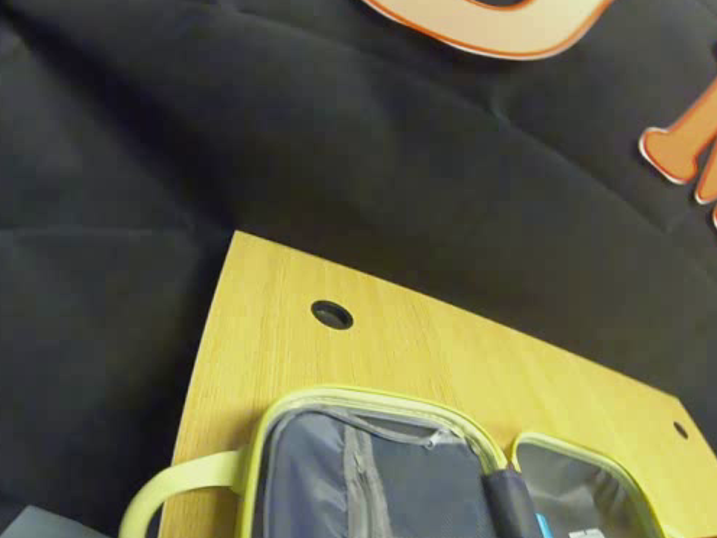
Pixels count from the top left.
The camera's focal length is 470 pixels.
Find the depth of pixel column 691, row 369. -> ~68.9 cm
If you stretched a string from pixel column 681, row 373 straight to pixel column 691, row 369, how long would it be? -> ~2.3 cm
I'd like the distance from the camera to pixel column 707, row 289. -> ~61.4 cm
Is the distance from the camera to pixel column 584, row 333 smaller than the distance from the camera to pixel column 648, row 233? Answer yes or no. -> no
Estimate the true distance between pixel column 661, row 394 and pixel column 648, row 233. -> ~38.9 cm
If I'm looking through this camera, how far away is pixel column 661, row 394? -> ~72.9 cm
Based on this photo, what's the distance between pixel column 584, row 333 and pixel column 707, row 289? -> ~24.4 cm
